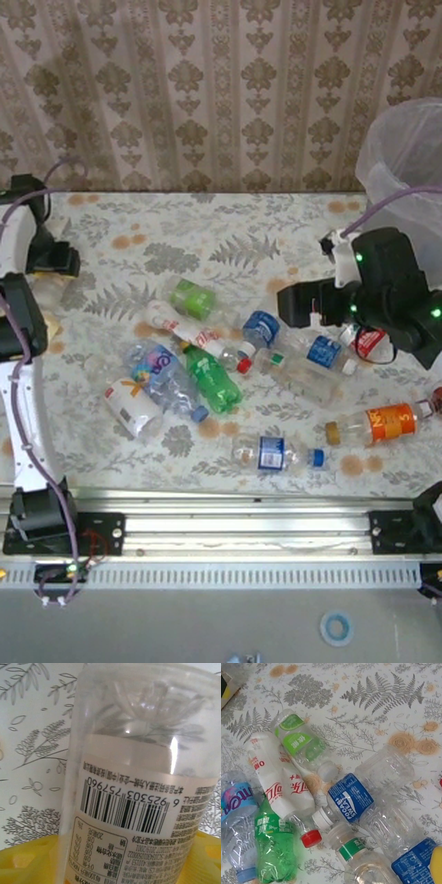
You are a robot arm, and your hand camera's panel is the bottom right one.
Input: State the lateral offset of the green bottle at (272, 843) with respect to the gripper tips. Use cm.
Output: Should be 7.3 cm to the left.
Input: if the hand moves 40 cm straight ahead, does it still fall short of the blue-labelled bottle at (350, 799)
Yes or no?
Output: no
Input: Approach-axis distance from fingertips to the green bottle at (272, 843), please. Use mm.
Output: 182 mm forward.
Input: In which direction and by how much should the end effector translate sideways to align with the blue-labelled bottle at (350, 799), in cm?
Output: Best guess: 4.1 cm to the right.
